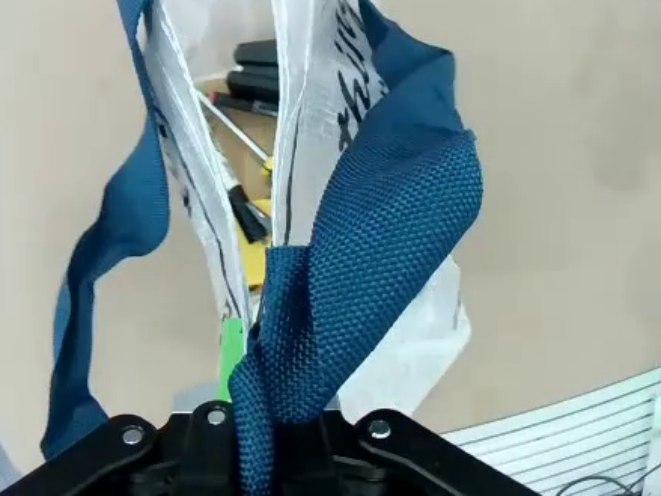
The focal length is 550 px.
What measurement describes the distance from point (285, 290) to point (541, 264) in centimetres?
43.1

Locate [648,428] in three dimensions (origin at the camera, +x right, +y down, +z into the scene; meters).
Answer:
(0.523, 0.296, 0.754)

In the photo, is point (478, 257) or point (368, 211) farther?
point (478, 257)

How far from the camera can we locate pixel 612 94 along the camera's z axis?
0.44 meters

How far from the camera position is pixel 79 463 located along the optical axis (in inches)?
3.59

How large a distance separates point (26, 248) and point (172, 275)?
0.16 m

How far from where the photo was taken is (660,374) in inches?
28.08

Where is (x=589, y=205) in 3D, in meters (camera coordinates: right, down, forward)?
(0.246, -0.038, 0.478)

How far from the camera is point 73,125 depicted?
1.510 feet

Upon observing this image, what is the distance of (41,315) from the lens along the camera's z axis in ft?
1.73

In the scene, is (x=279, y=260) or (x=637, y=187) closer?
(x=279, y=260)

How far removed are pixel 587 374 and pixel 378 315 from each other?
0.52 m

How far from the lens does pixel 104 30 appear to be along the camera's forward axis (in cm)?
43.2

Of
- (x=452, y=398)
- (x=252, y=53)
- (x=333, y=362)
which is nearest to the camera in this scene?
(x=333, y=362)

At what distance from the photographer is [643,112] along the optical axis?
44.7 cm

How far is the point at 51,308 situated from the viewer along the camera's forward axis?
522 millimetres

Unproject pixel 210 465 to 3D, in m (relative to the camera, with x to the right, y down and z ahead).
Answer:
(-0.021, 0.040, 0.093)

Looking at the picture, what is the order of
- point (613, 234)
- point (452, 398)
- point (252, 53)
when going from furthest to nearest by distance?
point (452, 398), point (613, 234), point (252, 53)

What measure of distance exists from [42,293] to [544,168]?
0.51 meters

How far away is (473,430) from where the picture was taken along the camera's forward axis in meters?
0.74

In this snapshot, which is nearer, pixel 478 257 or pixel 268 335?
pixel 268 335

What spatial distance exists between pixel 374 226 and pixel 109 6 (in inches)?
16.54

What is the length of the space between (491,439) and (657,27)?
1.928 feet
